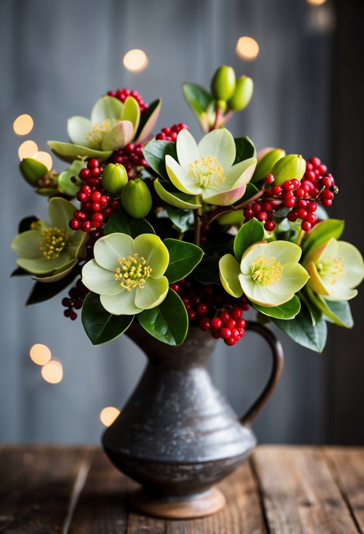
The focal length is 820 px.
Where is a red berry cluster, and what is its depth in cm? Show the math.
Pixel: (212, 309)
Opposite edges: (175, 282), (244, 332)
Apparent size = √((244 − 175)² + (332 − 282)²) = 85 px
Actual size ≈ 7.3 cm
Depth = focal length × actual size / apparent size = 820 × 7.3 / 85 = 70.4 cm
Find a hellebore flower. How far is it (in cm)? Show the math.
Pixel: (209, 167)
Opposite edges: (167, 155), (245, 183)
Apparent size = √((245 − 167)² + (183 − 155)²) = 83 px
Actual size ≈ 7.0 cm
Depth = focal length × actual size / apparent size = 820 × 7.0 / 83 = 69.2 cm
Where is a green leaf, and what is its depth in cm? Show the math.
Pixel: (166, 320)
Opposite edges: (166, 343), (170, 289)
Apparent size = √((170 − 166)² + (343 − 289)²) = 54 px
Actual size ≈ 4.4 cm
Depth = focal length × actual size / apparent size = 820 × 4.4 / 54 = 66.8 cm
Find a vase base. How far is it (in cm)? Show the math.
Pixel: (178, 504)
Opposite edges: (131, 506), (225, 503)
Apparent size = √((225 − 131)² + (506 − 503)²) = 94 px
Actual size ≈ 8.9 cm
Depth = focal length × actual size / apparent size = 820 × 8.9 / 94 = 77.6 cm
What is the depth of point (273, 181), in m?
0.680
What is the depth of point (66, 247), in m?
0.731
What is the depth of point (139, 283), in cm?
66.8
